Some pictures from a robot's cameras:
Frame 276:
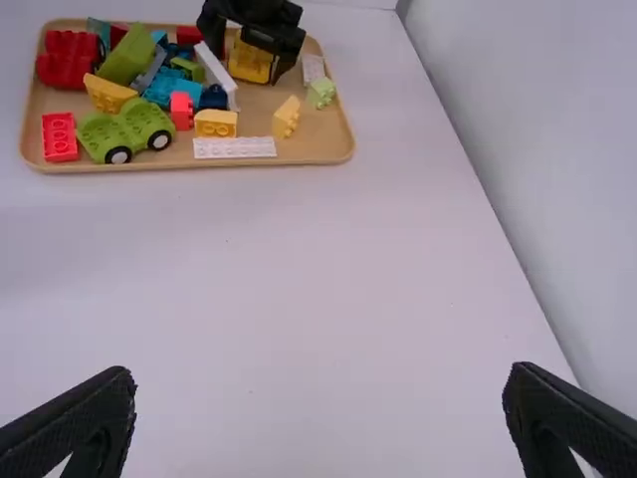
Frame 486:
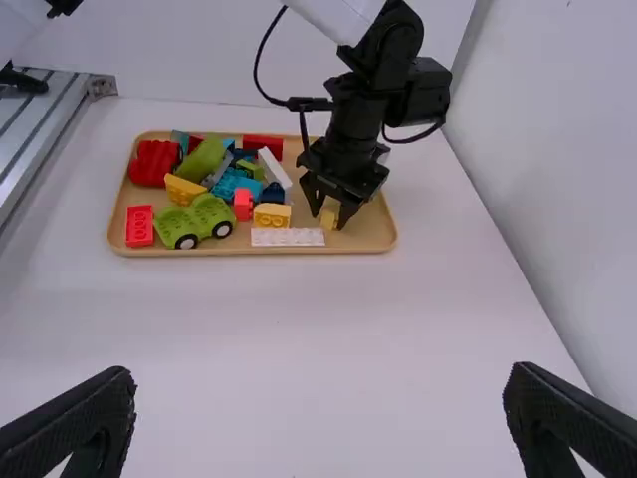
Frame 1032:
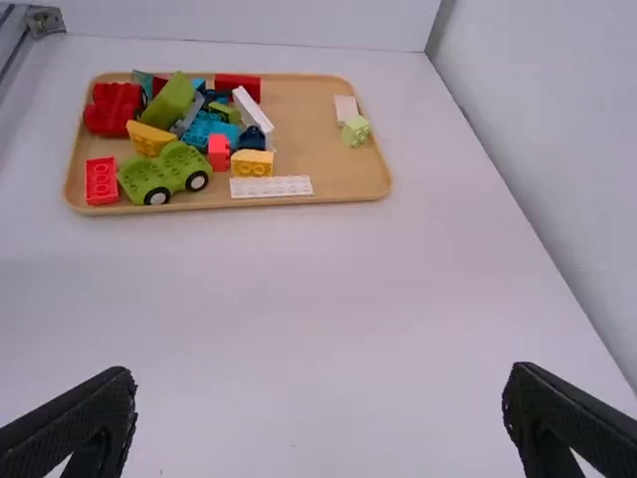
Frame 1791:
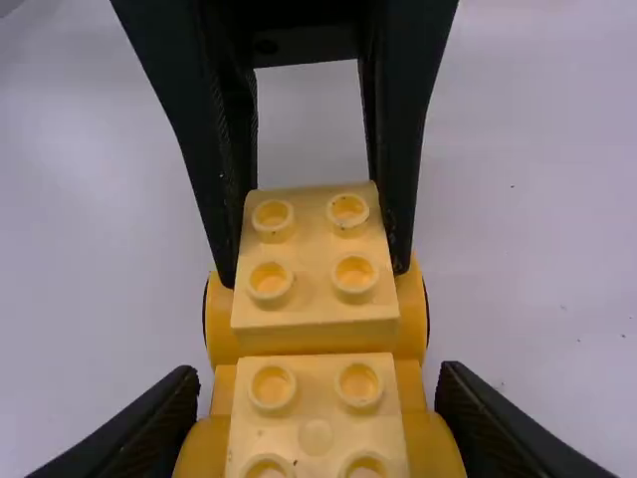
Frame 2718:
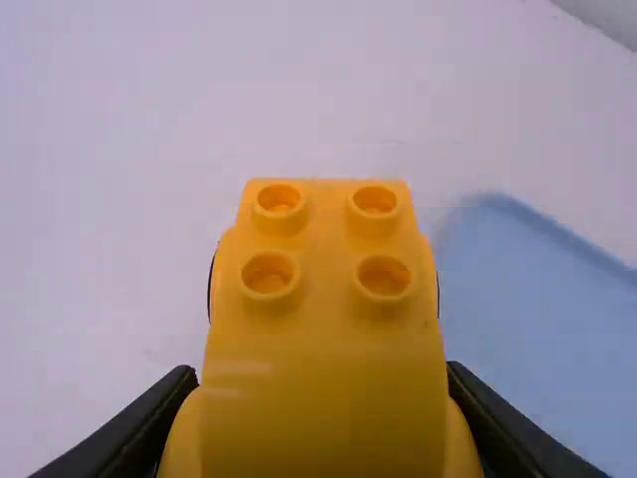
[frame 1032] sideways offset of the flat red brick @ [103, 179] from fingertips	Left 0.243 metres.
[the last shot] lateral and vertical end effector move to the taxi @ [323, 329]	Right 0.000 metres, up 0.031 metres.
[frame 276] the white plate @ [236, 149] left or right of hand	Left.
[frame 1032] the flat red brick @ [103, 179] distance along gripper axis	0.348 metres.
